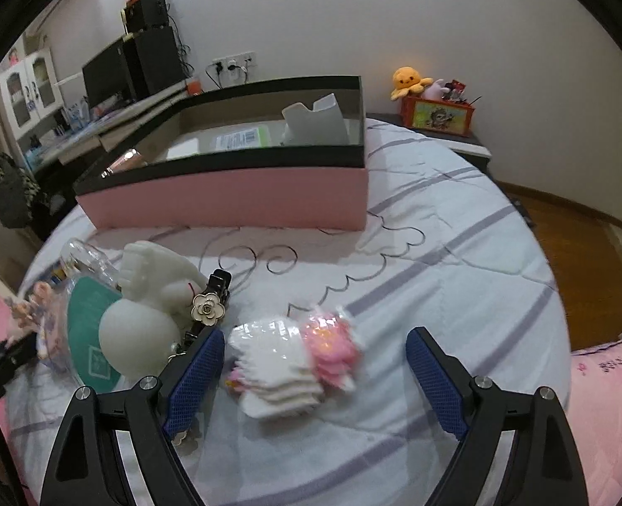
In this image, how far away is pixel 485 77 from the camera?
0.819 meters

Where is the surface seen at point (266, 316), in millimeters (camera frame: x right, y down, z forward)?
(-22, 31, 122)

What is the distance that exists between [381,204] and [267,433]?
15.1cm

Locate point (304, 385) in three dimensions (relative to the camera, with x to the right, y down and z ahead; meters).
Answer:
(-0.002, 0.046, 0.081)

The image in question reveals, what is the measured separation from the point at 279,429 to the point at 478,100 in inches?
57.99

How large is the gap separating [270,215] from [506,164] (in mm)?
1613

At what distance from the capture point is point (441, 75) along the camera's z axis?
0.898m

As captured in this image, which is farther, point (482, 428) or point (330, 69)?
point (330, 69)

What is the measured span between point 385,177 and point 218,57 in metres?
1.345

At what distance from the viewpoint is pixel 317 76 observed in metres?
0.269

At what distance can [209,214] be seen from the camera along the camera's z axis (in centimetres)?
16.4

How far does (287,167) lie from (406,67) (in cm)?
122.7

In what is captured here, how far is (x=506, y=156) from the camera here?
3.605 feet

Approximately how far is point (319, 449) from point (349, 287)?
79 mm

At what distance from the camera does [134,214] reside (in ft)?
0.572

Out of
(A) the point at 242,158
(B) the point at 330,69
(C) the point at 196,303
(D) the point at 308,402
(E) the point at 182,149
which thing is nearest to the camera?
(D) the point at 308,402

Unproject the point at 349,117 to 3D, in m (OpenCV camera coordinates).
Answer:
(0.047, -0.165, 0.282)

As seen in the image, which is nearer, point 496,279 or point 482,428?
point 482,428

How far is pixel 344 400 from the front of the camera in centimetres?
9.1

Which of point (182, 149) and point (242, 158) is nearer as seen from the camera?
point (242, 158)

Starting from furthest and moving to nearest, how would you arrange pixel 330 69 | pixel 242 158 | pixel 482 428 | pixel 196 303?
pixel 330 69 → pixel 242 158 → pixel 196 303 → pixel 482 428

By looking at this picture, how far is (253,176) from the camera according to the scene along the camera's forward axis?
0.138 m

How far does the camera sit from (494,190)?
175mm
